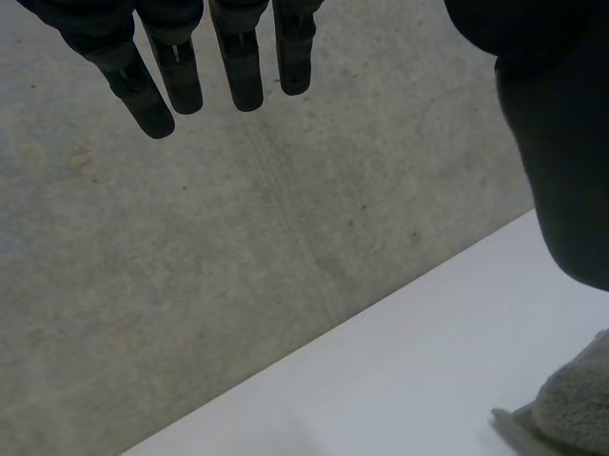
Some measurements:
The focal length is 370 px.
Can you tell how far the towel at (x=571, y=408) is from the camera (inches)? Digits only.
10.0
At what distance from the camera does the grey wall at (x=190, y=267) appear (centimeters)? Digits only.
57.3
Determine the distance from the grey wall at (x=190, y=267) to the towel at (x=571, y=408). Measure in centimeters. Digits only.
48.5
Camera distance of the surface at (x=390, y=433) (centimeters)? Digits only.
35.0
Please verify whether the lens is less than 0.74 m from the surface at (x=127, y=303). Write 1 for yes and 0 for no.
1
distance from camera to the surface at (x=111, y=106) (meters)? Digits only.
0.537
